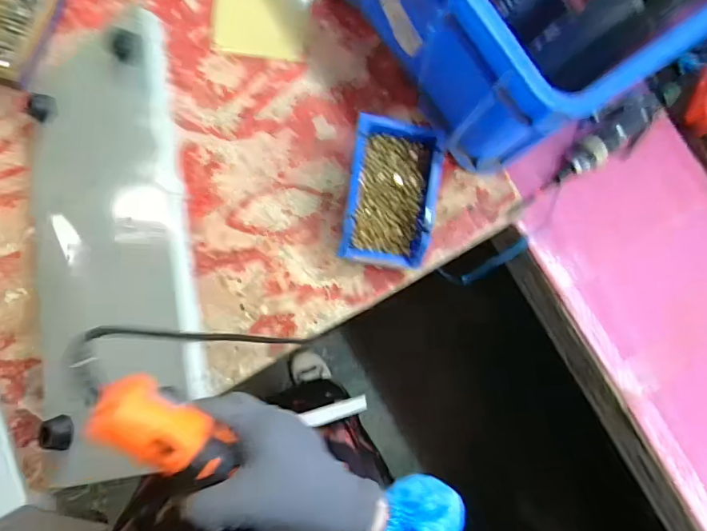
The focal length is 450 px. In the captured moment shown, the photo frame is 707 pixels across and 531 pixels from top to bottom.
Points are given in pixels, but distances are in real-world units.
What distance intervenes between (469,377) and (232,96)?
0.964 m

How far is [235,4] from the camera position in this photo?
619 mm

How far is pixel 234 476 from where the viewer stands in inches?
11.94

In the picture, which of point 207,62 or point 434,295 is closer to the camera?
point 207,62

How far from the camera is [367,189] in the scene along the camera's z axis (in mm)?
536

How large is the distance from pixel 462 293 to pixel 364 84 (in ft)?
2.374

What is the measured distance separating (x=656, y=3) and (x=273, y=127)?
407 mm

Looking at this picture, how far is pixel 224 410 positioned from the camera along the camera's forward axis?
0.327 metres

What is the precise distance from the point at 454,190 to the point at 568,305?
0.224 m

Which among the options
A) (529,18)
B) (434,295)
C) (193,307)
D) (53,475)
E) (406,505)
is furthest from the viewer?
(434,295)

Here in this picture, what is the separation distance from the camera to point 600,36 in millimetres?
428

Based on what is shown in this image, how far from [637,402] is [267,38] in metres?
0.722

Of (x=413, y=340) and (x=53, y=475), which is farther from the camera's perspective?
(x=413, y=340)

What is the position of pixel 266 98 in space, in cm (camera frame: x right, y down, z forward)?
(-11.0, -21.1, 57.4)

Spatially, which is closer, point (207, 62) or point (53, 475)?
point (53, 475)

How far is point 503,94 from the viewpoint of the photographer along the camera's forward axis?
438 mm

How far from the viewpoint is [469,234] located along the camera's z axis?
0.577m

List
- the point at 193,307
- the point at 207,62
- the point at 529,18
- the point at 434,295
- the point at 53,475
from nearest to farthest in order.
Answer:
the point at 193,307 → the point at 529,18 → the point at 53,475 → the point at 207,62 → the point at 434,295

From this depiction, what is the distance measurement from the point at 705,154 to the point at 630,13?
0.338 metres

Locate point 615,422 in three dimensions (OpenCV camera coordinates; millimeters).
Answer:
(377, 226, 654)

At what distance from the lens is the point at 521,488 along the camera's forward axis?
45.32 inches

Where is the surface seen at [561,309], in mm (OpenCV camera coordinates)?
(282, 59, 617)

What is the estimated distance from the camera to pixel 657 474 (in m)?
0.626
